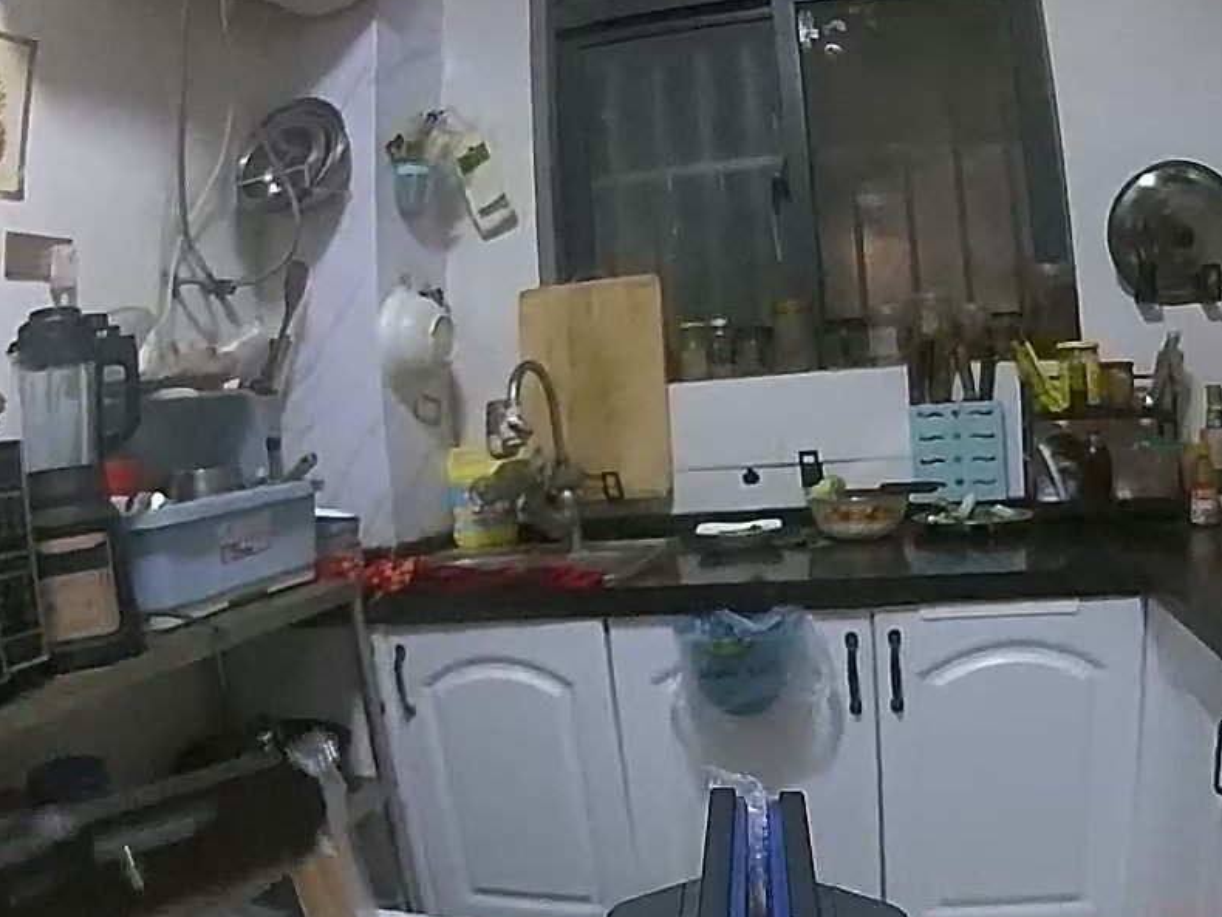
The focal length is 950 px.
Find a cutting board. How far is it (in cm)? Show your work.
Pixel: (594, 336)
Edges: (587, 282), (602, 474)
Apparent size = sqrt((602 - 587)^2 + (474 - 282)^2) = 193 px
True size: about 40.7 cm
Depth = focal length * true size / apparent size = 950 * 40.7 / 193 = 200.3 cm
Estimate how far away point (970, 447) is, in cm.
182.6
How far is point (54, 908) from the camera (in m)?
0.092
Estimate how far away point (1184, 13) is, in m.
1.599
